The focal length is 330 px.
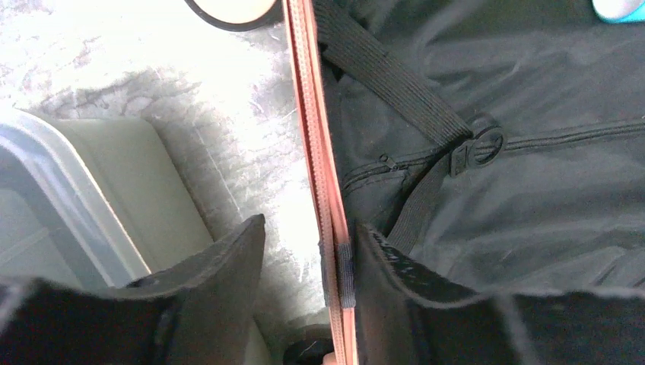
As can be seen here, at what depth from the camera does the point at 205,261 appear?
0.305ft

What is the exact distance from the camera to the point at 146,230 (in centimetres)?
14.3

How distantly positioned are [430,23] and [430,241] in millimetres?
147

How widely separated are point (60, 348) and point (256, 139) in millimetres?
191

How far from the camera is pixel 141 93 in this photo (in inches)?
8.24

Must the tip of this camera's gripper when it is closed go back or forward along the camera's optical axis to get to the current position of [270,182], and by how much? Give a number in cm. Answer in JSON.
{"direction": "forward", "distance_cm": 8.7}

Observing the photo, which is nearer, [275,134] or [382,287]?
[382,287]

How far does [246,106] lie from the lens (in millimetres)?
218

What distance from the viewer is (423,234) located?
0.239 metres

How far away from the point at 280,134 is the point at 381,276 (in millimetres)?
154

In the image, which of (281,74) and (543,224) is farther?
(543,224)

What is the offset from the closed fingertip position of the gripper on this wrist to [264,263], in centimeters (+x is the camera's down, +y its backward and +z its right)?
(4.4, -10.8, -3.9)

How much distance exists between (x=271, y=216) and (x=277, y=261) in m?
0.039

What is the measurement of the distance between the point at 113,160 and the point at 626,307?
6.51 inches

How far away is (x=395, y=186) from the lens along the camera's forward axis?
8.97 inches

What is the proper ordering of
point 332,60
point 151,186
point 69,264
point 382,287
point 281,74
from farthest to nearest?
point 281,74
point 332,60
point 151,186
point 69,264
point 382,287

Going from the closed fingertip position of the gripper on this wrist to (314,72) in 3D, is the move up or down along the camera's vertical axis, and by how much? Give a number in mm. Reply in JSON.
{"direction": "up", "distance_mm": 53}

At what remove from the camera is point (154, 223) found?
0.155 m

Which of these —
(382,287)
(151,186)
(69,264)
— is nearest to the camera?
(382,287)

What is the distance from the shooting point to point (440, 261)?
0.808 feet

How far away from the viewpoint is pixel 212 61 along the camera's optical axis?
0.207 m

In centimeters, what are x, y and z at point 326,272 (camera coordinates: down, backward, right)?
(3.4, -12.7, 0.2)

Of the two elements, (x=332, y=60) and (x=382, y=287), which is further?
(x=332, y=60)

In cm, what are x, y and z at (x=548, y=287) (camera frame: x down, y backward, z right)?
(8.2, -26.0, 18.2)

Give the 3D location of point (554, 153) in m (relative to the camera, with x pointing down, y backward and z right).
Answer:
(-0.023, -0.234, 0.167)

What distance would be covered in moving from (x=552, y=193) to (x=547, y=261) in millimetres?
56

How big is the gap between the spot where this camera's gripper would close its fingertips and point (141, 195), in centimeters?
8.0
